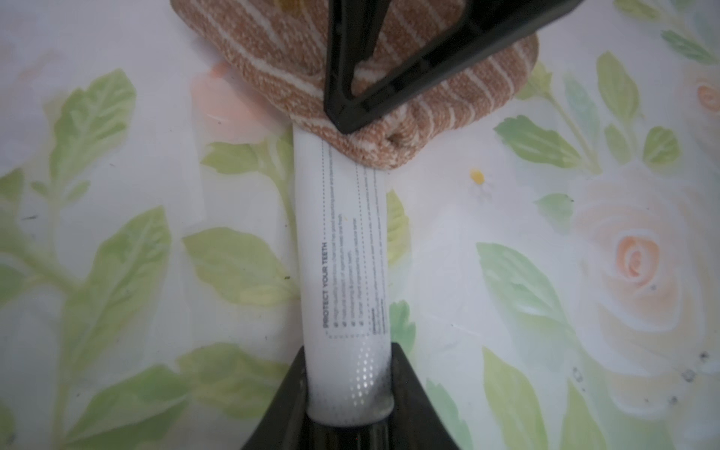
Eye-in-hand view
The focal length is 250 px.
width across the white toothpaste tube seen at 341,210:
3 cm
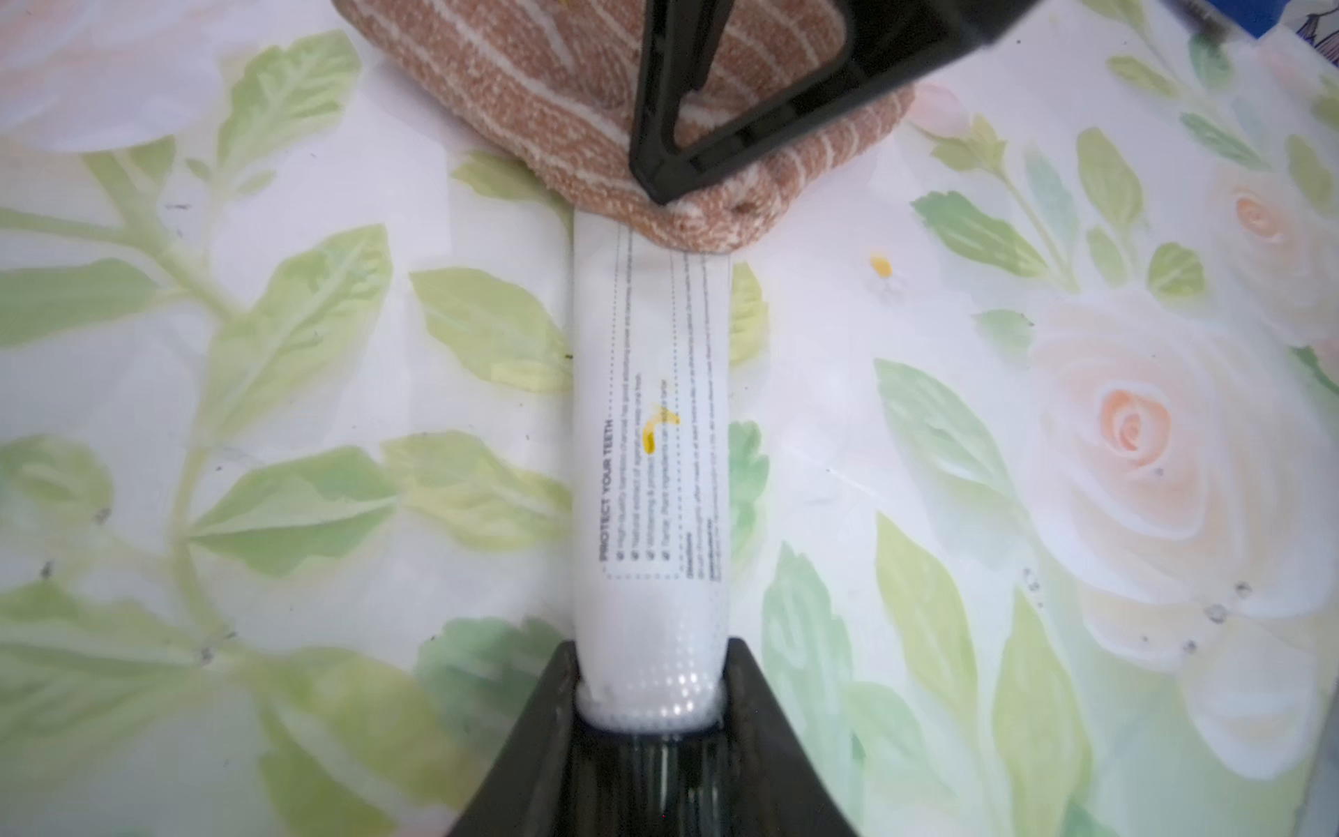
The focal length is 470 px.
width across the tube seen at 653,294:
3 cm
